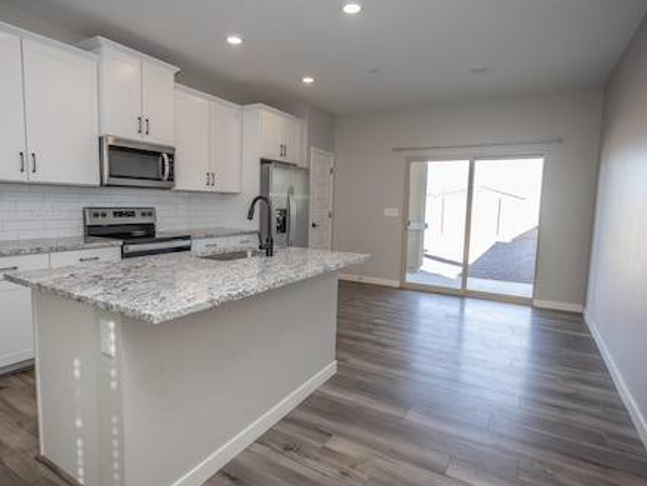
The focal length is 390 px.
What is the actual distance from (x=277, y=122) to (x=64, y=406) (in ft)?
13.4

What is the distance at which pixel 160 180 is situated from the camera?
3631 millimetres

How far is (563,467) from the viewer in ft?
6.57

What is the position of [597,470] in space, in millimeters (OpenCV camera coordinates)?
(1325, 1105, 2001)

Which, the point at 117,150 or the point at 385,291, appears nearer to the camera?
the point at 117,150

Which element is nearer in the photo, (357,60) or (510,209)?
(357,60)

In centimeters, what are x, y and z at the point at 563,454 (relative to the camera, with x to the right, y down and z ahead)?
(123, 109, 211)

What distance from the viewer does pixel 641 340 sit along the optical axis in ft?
8.02

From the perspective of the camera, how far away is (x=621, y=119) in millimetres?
3600

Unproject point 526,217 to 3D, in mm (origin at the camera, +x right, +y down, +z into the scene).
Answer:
(2657, -348, 5325)

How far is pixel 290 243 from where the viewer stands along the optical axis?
5210 mm

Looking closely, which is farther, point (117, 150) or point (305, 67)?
point (305, 67)

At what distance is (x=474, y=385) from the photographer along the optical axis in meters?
2.83

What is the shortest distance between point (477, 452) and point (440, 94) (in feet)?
14.1

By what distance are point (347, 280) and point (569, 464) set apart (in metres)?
4.46

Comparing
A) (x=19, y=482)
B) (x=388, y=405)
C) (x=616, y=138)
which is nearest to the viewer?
(x=19, y=482)

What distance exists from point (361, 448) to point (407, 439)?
0.28 meters

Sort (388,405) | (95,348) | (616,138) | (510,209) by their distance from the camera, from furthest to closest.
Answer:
(510,209) > (616,138) > (388,405) > (95,348)

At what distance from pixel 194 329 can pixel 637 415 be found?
2.56 metres

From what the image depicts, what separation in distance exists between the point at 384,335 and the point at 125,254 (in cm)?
244

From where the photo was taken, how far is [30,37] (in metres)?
2.66

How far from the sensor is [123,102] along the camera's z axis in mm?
3266

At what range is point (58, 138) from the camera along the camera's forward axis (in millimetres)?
2893
